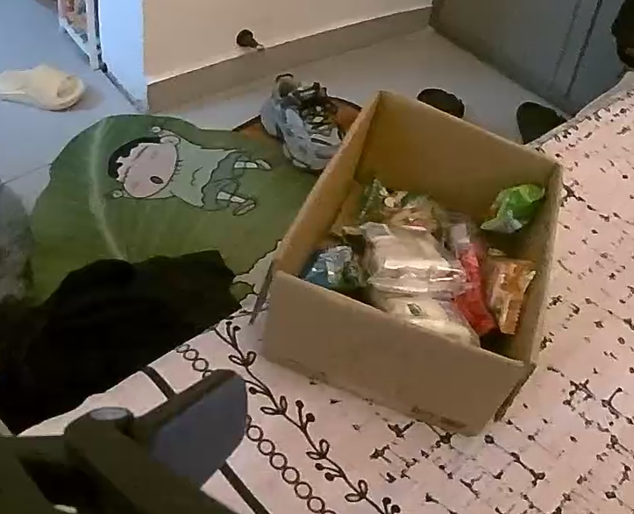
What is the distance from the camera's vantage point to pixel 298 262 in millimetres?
407

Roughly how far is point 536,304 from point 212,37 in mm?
1181

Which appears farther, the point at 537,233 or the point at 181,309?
the point at 181,309

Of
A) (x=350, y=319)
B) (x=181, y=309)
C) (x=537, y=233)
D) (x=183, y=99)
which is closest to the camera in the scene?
(x=350, y=319)

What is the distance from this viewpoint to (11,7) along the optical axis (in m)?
1.684

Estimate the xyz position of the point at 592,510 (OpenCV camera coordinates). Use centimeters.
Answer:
(15.9, 15.7, 34.9)

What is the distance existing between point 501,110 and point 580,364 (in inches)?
46.44

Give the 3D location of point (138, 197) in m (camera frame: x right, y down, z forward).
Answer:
(-0.331, -0.104, 1.174)

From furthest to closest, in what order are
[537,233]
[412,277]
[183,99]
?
[183,99] > [537,233] > [412,277]

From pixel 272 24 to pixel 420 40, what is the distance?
481 millimetres

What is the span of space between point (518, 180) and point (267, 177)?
0.804m

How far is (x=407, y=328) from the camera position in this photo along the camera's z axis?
1.104ft

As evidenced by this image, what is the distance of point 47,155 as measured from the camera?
1.233 metres

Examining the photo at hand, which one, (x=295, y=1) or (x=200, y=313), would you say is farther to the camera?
(x=295, y=1)

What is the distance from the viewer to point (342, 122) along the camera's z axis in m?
1.361

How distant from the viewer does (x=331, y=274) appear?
1.416 feet

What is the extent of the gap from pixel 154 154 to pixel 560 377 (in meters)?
1.008

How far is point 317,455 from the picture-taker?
37.7 cm

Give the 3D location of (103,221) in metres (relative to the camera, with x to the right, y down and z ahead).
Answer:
(-0.383, -0.057, 1.120)

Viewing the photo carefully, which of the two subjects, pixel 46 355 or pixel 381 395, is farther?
pixel 46 355

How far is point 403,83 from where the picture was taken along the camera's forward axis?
1.533 meters

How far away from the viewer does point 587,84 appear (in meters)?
1.465

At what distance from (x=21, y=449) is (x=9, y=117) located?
1.424 metres
